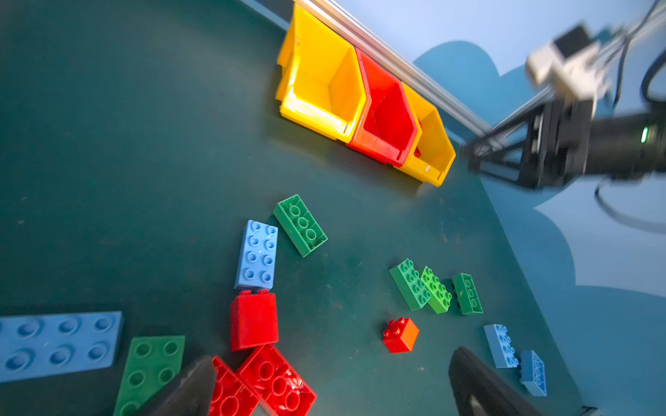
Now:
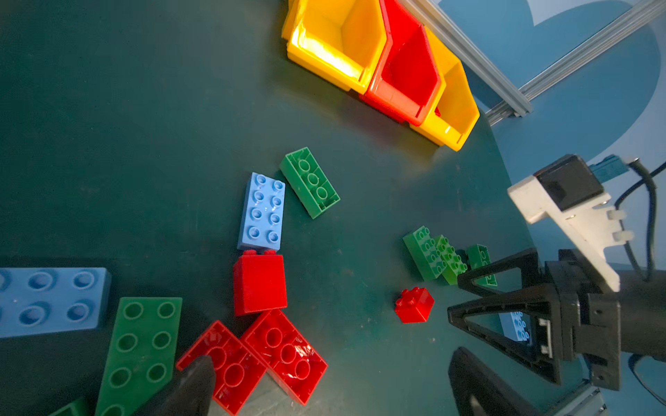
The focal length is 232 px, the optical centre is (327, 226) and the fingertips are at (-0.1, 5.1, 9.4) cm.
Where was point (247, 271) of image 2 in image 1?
[242, 309]
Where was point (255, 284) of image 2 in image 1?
[249, 321]
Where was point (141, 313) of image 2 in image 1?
[149, 351]
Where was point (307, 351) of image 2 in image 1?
[297, 383]
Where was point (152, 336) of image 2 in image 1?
[158, 372]
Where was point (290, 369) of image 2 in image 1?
[281, 400]
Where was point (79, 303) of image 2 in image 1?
[98, 345]
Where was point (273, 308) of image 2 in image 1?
[266, 343]
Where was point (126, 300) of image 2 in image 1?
[137, 340]
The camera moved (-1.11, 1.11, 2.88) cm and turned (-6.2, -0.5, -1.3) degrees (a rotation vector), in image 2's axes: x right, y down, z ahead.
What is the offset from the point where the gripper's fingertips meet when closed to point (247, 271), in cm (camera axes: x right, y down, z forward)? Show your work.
In image 1: (242, 309)
Lens distortion: small, but non-square pixels can throw off triangulation
Depth ≈ 16.7 cm
Right of the camera ≈ -5.8 cm
Down from the camera ≈ 3.0 cm
From the fingertips = (right, down, depth) - fingertips = (-5.8, 3.0, 16.7) - (-0.1, 5.1, 9.4) = (-5.7, -2.1, 7.3) cm
Would closing now pinch that exact spot? no
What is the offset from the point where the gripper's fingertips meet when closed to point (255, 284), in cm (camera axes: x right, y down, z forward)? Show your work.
In image 1: (249, 321)
Lens distortion: small
With the camera's turn undone = (249, 321) rotated by (6.2, 0.5, 1.3) degrees = (252, 291)
Parallax in y = 291 - 284 = 7 px, too small to triangulate
Depth ≈ 16.7 cm
Right of the camera ≈ -5.2 cm
Down from the camera ≈ 3.9 cm
From the fingertips = (right, down, depth) - fingertips = (-5.2, 3.9, 16.7) - (-0.1, 5.1, 9.4) = (-5.1, -1.2, 7.3) cm
Would closing now pinch that exact spot? no
